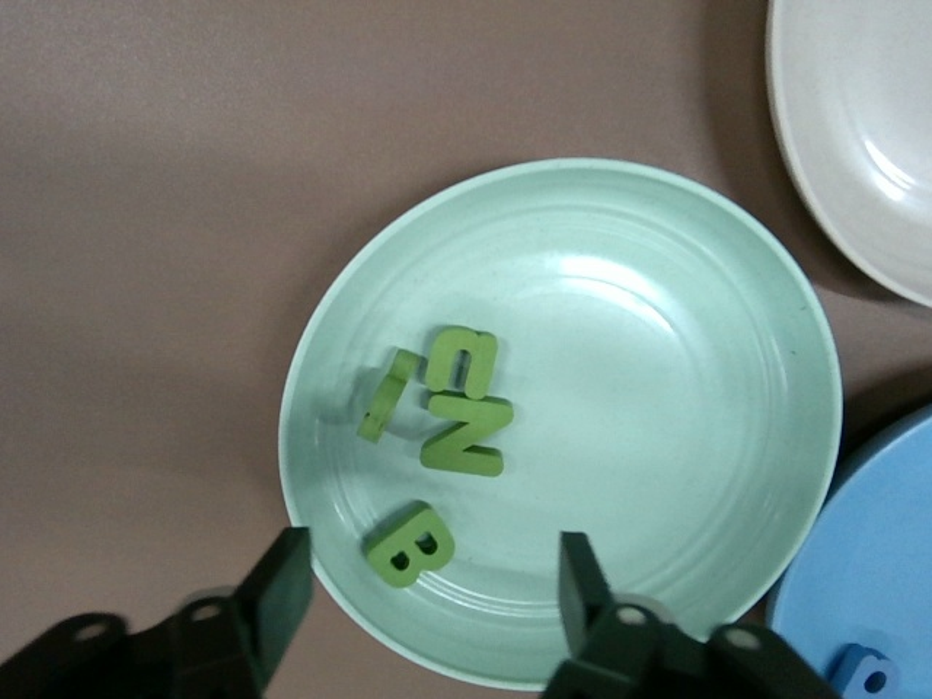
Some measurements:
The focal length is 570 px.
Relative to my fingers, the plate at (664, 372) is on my right.
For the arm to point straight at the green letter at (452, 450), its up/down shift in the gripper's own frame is 2.5 centimeters up.
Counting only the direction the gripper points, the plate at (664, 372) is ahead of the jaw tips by 5.0 centimeters.
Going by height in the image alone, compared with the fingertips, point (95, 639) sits lower.
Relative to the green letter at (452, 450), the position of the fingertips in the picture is lower.
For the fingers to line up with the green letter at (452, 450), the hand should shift 0.4 centimeters to the right.
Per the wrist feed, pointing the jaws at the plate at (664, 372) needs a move up.
